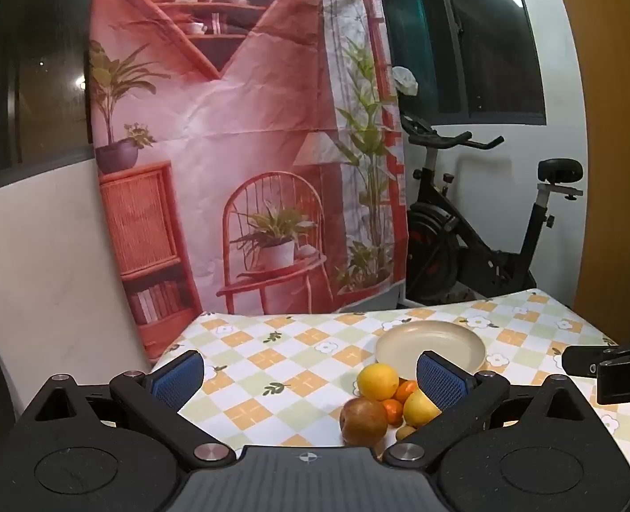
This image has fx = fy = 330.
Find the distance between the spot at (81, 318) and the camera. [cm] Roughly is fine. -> 99 centimeters.
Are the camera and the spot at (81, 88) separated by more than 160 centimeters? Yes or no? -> No.
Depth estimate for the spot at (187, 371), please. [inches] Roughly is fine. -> 5 inches.
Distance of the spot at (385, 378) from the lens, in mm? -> 436 millimeters.
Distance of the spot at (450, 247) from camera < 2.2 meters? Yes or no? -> Yes.
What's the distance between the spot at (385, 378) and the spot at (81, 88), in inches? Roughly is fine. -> 53 inches.
